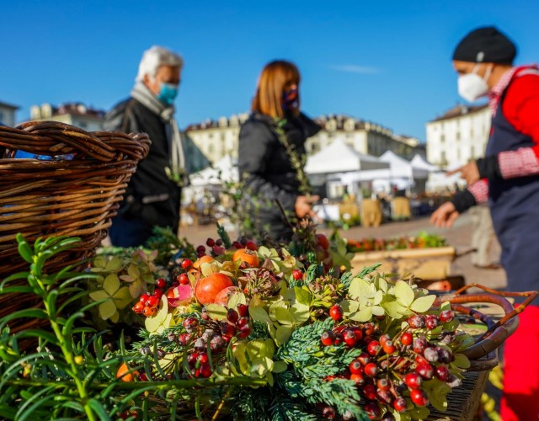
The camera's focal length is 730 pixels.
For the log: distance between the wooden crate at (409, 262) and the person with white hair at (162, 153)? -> Around 4.4 feet.
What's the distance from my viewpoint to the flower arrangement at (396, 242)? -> Around 14.2 feet.
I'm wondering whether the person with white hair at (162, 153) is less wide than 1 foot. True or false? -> False.
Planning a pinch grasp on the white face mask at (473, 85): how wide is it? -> Somewhere near 0.4 feet.
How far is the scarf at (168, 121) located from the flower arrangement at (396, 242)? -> It comes to 5.2 feet.
